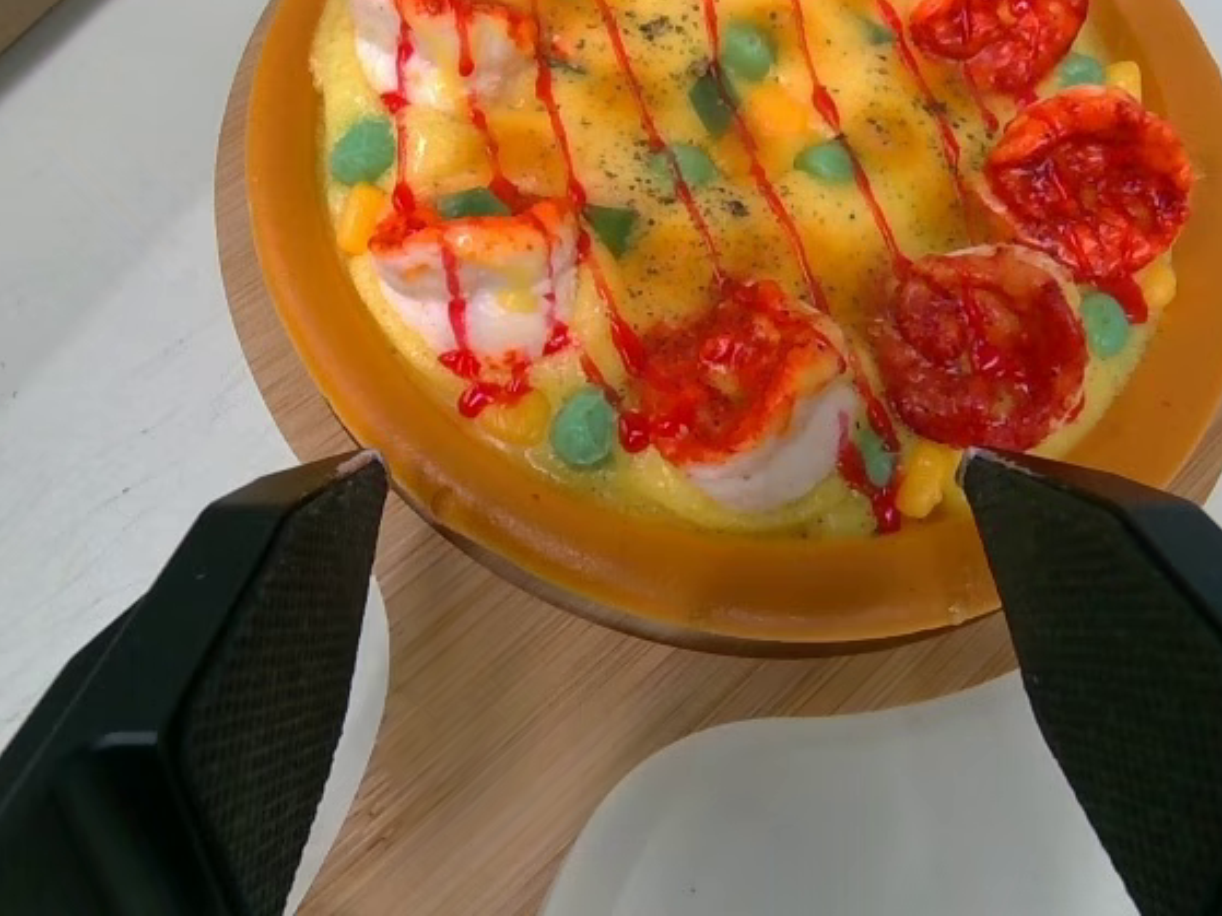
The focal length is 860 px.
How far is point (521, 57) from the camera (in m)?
0.142
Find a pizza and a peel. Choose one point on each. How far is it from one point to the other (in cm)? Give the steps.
Pizza: pixel (744, 154), depth ≈ 14.5 cm
Peel: pixel (567, 740), depth ≈ 12.9 cm
Difference across the image ≈ 9.7 cm
Depth difference = 14.5 - 12.9 = 1.6 cm
Total distance = √(difference across the image² + depth difference²) = √(9.7² + 1.6²) = 9.8 cm
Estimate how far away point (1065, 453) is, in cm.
13.1
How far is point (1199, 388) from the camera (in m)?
0.134
